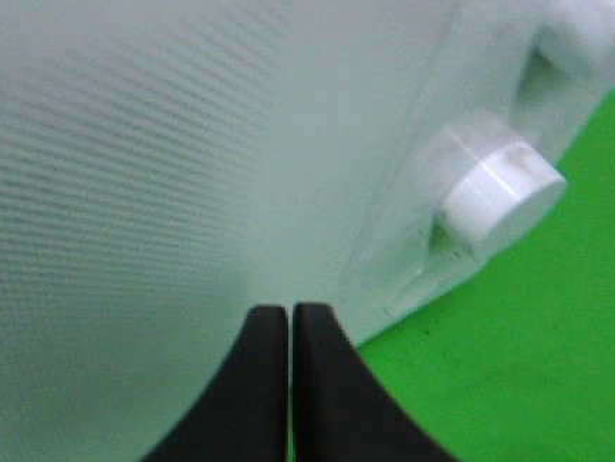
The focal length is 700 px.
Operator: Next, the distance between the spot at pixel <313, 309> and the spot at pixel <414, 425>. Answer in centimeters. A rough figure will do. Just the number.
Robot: 4
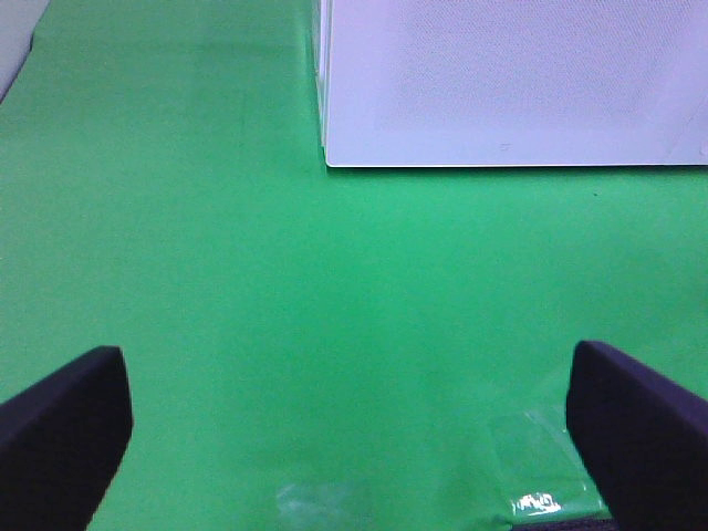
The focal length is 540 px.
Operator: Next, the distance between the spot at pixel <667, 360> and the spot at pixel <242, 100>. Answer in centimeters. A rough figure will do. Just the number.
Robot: 46
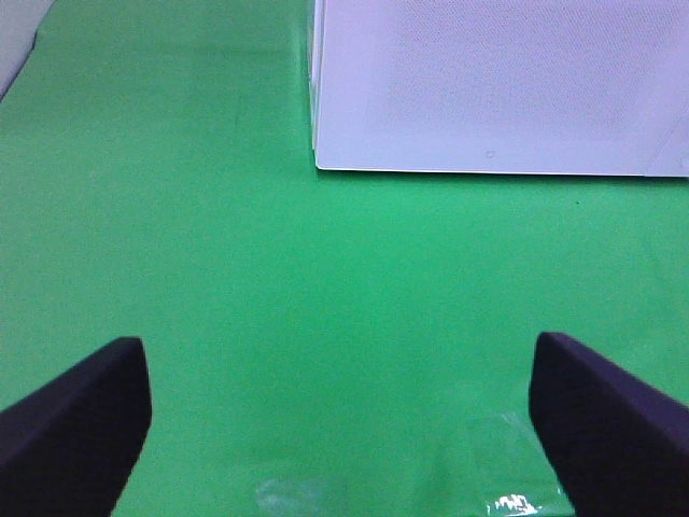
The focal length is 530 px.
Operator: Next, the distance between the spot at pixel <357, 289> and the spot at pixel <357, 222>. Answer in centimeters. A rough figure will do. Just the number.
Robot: 8
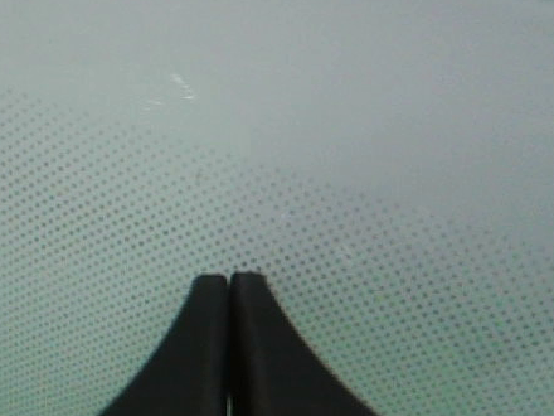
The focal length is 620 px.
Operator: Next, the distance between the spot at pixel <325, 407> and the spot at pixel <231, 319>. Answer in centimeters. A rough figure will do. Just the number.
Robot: 3
